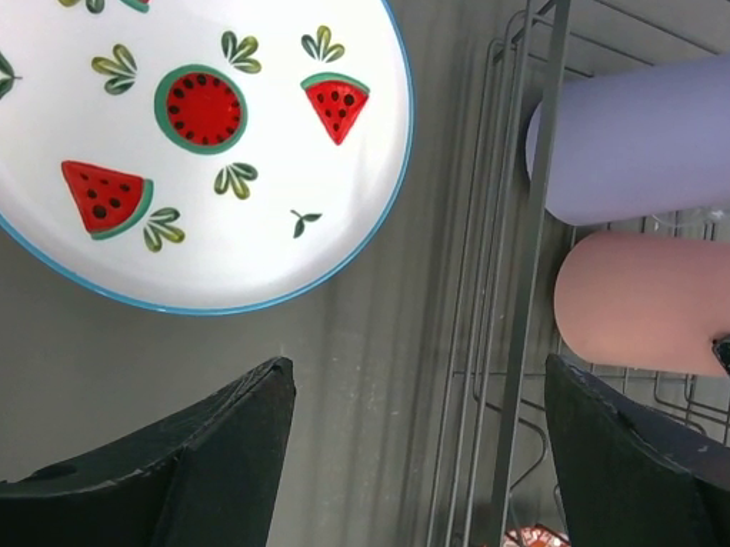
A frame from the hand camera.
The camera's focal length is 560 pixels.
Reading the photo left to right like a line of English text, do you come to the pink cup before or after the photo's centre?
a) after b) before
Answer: a
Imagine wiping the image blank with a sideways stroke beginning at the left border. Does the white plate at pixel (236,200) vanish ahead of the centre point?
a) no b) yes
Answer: b
